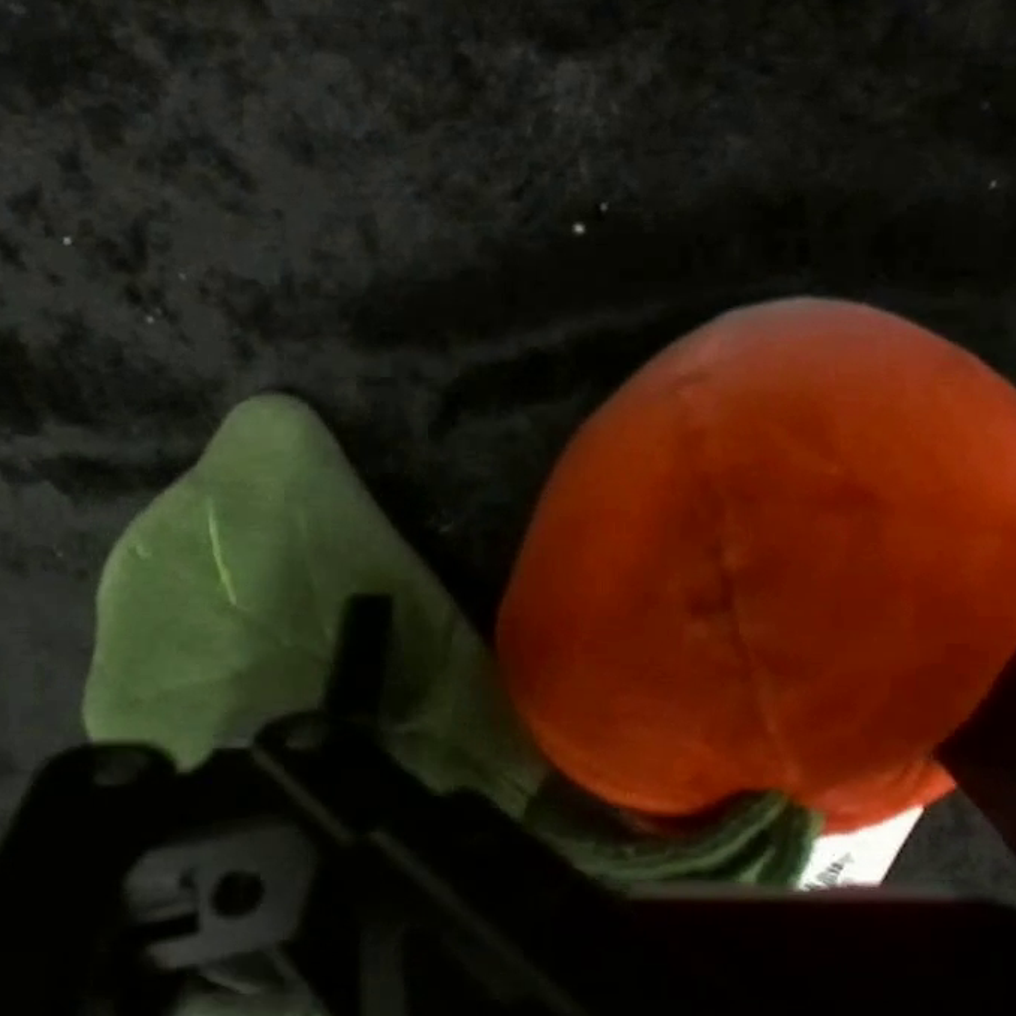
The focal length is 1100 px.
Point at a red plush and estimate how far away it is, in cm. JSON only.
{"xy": [814, 531], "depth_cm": 13.0}
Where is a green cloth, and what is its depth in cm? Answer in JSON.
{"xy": [249, 549], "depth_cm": 16.3}
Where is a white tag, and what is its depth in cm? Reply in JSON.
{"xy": [853, 856], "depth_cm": 20.8}
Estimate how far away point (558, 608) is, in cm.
14.4
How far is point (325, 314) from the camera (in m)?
0.18
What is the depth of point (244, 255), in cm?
17.9
